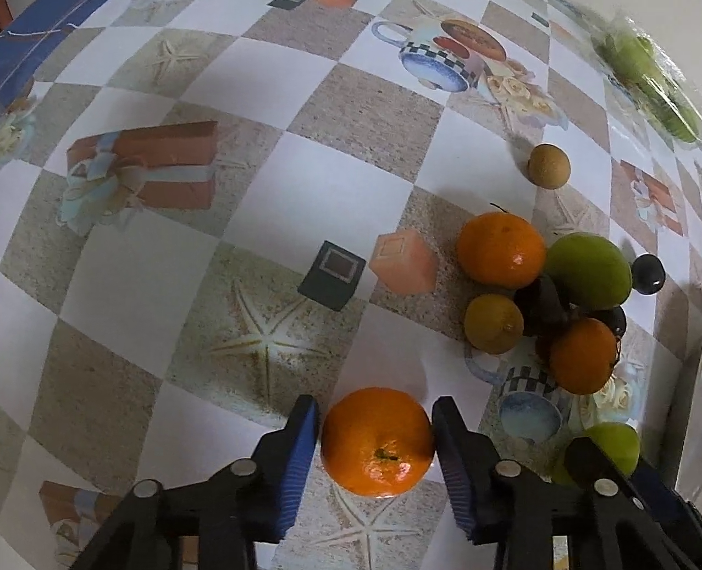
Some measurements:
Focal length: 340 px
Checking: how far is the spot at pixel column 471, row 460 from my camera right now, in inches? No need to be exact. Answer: Roughly 3 inches
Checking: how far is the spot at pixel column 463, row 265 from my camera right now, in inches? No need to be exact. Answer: Roughly 5 inches
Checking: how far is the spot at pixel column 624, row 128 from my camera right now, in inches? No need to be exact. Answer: Roughly 8 inches
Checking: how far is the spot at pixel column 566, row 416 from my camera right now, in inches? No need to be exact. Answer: Roughly 6 inches
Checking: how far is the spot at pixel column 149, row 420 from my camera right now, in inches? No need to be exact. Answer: Roughly 5 inches
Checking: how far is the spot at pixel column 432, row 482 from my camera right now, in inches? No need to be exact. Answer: Roughly 5 inches
